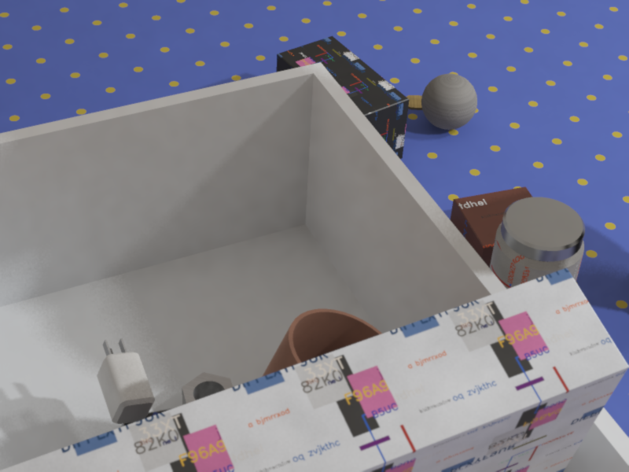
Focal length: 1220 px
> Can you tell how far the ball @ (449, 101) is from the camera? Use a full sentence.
The z-distance from the camera to the ball @ (449, 101) is 121.9 centimeters.
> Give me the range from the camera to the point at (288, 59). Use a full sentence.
The scene depth at the point at (288, 59) is 121.2 centimeters.
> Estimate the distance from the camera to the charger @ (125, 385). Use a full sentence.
The charger @ (125, 385) sits 88.7 centimeters from the camera.
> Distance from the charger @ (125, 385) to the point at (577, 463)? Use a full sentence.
The point at (577, 463) and the charger @ (125, 385) are 32.5 centimeters apart.
